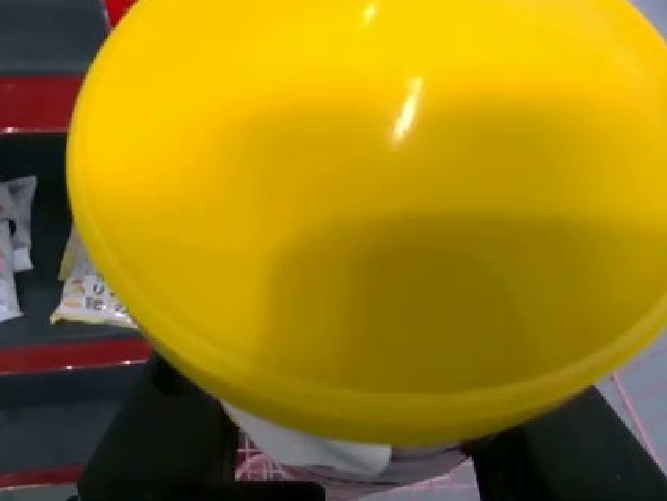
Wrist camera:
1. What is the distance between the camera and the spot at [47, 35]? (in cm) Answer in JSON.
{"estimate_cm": 39.0}
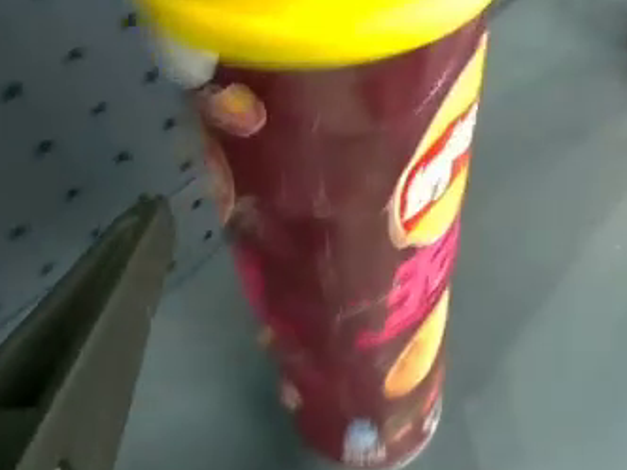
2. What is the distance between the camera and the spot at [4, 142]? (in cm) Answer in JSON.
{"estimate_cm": 22.0}
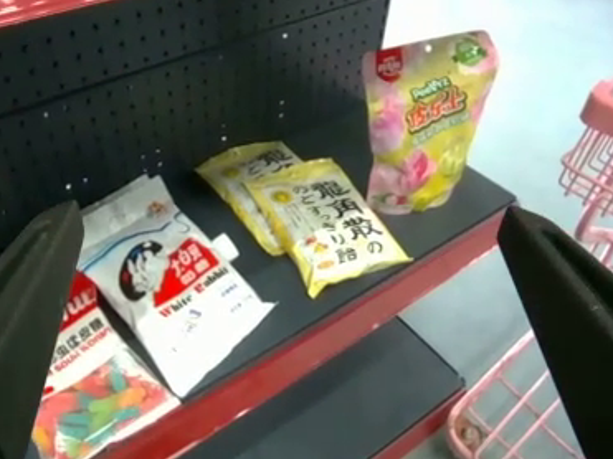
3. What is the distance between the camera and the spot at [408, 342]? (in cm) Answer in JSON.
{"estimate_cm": 93.5}
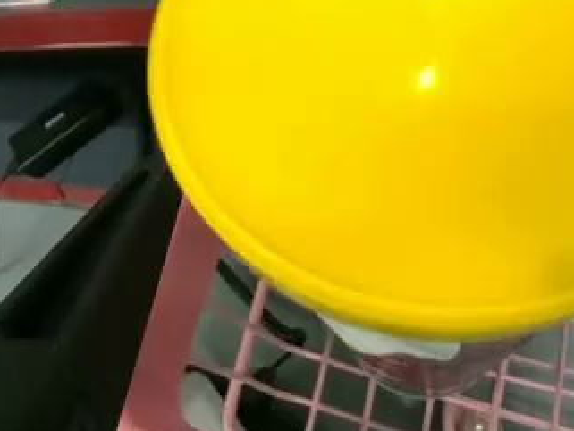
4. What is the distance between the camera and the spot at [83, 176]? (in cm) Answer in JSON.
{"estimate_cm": 109.5}
